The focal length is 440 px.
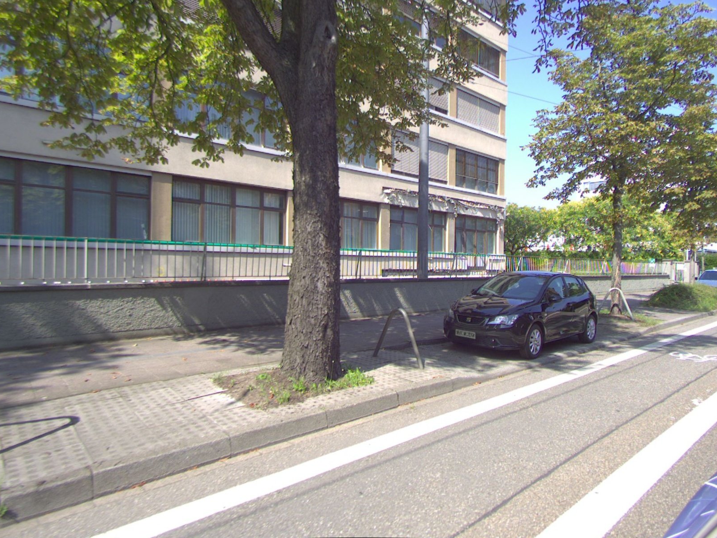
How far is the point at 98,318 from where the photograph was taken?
294 inches

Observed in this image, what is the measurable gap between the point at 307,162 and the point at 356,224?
18.4 metres

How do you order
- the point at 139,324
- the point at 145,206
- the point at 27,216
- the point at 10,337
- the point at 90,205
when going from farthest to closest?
the point at 145,206 → the point at 90,205 → the point at 27,216 → the point at 139,324 → the point at 10,337

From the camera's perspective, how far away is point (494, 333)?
7.31m

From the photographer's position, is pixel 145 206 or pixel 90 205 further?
pixel 145 206

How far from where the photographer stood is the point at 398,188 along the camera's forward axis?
2481 centimetres

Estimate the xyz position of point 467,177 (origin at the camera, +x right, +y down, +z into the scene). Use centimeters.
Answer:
(735, -596, 2992)

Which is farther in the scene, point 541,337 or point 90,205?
point 90,205

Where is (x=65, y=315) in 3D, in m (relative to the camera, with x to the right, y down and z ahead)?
(-4.67, 0.71, 7.15)

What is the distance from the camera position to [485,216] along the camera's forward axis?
30.7 metres

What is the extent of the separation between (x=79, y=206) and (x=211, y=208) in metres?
4.67

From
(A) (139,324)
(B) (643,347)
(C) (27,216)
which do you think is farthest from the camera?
(C) (27,216)

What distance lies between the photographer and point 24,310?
6.81 meters

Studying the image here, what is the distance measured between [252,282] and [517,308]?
204 inches

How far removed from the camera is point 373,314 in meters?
11.5

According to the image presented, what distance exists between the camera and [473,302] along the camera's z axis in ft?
25.8

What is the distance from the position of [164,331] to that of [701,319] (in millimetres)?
14539

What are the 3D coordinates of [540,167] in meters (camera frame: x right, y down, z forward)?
(5.30, -2.84, 12.84)

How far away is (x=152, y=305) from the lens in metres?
8.02

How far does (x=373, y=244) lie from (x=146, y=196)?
466 inches

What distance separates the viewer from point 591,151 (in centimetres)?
1197

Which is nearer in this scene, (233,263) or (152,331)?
(152,331)

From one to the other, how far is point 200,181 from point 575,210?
34.9 metres
